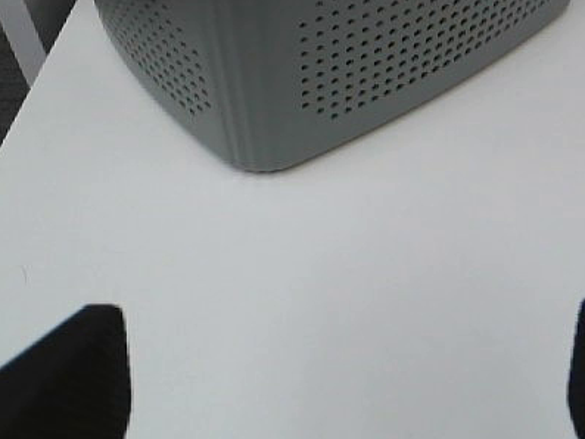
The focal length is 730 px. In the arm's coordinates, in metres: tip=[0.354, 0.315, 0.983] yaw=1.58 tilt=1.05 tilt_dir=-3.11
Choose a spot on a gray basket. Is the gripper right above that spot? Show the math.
Gray basket: at (454, 34)
Where the gripper would land: below the picture
Offset right in the picture ≈ 0.067 m
Offset up in the picture ≈ 0.319 m
Picture right, in the arm's axes = (cos(yaw), sin(yaw)) = (cos(1.58), sin(1.58)) = (-0.009, 1.000)
Picture up, in the arm's axes = (-sin(yaw), cos(yaw)) = (-1.000, -0.009)
Move = offset right · picture right + offset up · picture up = 0.067 · (-0.009, 1.000) + 0.319 · (-1.000, -0.009) = (-0.320, 0.064) m
New position = tip + move = (0.354, 0.315) + (-0.320, 0.064) = (0.034, 0.379) m
Length of the move = √((-0.320)² + 0.064²) = 0.326 m
Lined up (within 0.02 m)? 0.326 ≥ 0.02, so no
